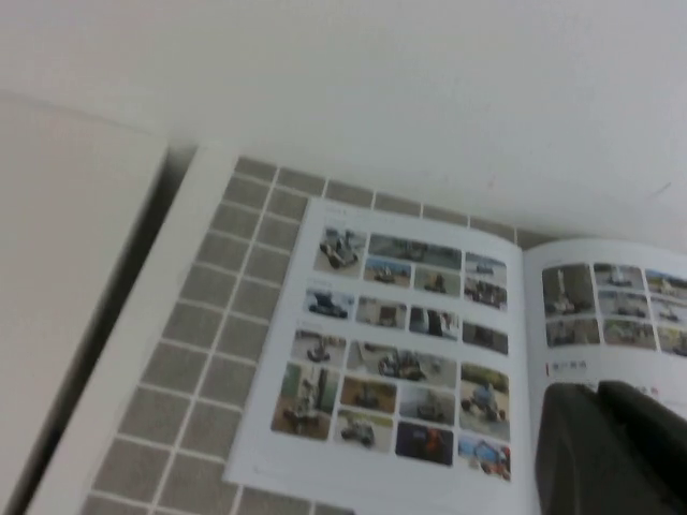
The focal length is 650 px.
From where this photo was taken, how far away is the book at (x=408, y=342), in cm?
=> 55.4 cm
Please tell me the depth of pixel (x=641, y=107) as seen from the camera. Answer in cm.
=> 53.1 cm
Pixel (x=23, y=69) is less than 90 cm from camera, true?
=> Yes
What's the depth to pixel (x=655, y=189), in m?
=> 0.596 m
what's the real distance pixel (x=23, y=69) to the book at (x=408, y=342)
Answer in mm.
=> 449 mm
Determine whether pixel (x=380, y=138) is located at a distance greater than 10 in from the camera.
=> Yes
